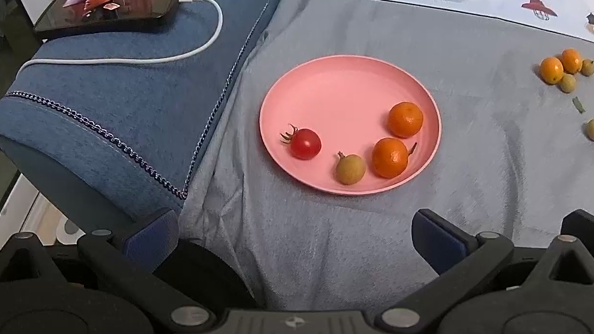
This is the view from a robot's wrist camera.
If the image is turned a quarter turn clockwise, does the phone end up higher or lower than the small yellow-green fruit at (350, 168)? higher
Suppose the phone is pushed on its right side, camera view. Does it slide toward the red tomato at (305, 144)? no
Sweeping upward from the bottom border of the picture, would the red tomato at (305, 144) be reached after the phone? no
